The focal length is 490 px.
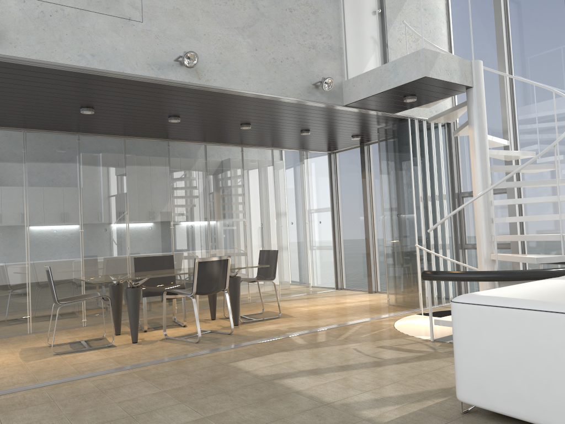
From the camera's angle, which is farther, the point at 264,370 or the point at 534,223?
the point at 534,223

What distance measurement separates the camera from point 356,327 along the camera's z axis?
18.8ft

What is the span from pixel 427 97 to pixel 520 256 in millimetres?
2209

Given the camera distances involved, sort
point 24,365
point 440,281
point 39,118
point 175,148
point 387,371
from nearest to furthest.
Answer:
point 387,371, point 24,365, point 39,118, point 440,281, point 175,148

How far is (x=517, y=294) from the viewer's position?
10.2 feet

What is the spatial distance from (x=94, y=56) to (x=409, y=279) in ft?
16.1

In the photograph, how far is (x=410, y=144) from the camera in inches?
270

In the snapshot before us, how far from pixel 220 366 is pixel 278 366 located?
52 centimetres

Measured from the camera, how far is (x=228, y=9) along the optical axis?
522cm

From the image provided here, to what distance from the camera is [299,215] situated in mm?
9041

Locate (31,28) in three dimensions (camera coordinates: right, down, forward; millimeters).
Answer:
(-2103, -1535, 4094)

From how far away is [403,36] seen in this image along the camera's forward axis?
22.5 feet

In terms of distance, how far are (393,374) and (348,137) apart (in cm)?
506

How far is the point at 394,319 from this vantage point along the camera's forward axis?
614cm

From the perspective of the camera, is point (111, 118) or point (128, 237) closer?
point (111, 118)

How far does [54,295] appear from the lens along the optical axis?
5.22m

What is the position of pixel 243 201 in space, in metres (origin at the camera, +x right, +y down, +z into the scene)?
(-0.67, -0.17, 8.35)

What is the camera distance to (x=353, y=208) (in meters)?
9.26

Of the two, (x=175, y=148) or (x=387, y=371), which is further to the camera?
(x=175, y=148)

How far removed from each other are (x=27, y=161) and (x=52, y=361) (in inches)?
117

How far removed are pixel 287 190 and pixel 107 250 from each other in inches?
133

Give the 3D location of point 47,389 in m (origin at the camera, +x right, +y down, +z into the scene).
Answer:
(-1.87, 1.41, 3.89)

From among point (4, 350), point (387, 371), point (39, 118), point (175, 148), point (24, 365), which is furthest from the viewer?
point (175, 148)
